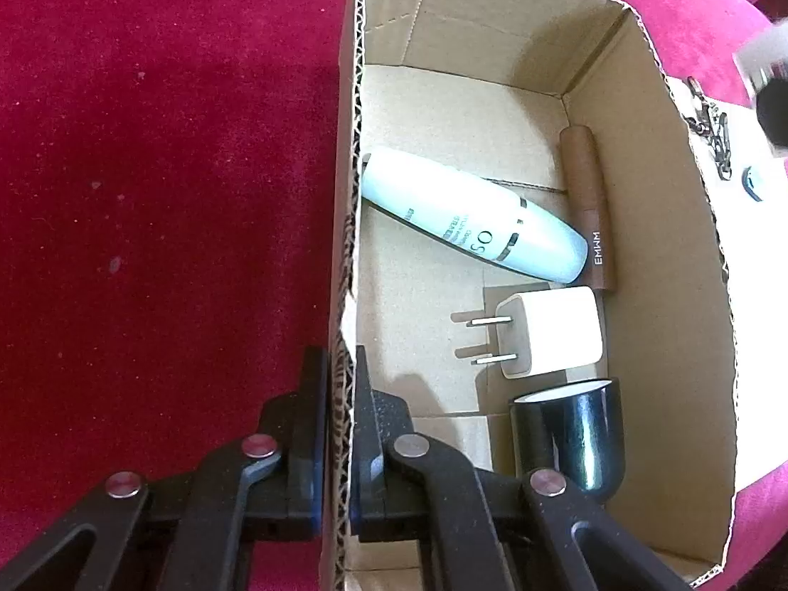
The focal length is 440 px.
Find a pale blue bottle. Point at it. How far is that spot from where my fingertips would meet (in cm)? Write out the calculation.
Where the fingertips would meet: at (331, 359), depth ~ 13.1 cm
Pale blue bottle: at (474, 225), depth ~ 13.7 cm
Ahead = object depth - fingertip depth = 13.7 - 13.1 = 0.6 cm
Right of the fingertips ~ 4.7 cm
Down from the fingertips ~ -4.2 cm
Total distance = sqrt(ahead**2 + right**2 + down**2) = sqrt(0.6**2 + 4.7**2 + (-4.2)**2) = 6.3 cm
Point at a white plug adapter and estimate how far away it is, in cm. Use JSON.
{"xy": [548, 342], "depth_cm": 12.1}
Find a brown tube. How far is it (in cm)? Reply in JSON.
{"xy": [587, 203], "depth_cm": 14.7}
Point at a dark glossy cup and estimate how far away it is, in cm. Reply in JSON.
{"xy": [573, 438], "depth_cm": 10.3}
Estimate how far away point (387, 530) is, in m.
0.062
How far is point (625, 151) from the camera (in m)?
0.138
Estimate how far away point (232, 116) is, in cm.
16.8
